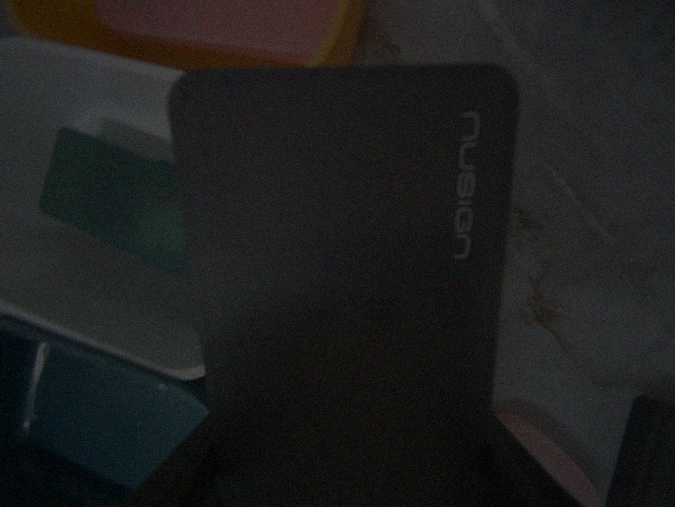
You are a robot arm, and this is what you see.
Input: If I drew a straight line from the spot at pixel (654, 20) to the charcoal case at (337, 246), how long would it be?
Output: 28.2cm
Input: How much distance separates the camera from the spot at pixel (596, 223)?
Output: 18.3cm
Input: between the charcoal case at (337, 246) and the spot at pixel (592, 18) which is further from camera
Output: The spot at pixel (592, 18)
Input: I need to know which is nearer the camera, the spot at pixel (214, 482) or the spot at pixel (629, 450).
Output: The spot at pixel (214, 482)
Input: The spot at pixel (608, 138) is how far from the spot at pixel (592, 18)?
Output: 7.9cm
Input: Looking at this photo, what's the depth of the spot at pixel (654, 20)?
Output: 17.8cm
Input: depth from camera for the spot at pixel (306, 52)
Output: 20.5cm
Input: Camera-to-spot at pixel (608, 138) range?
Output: 18.3cm
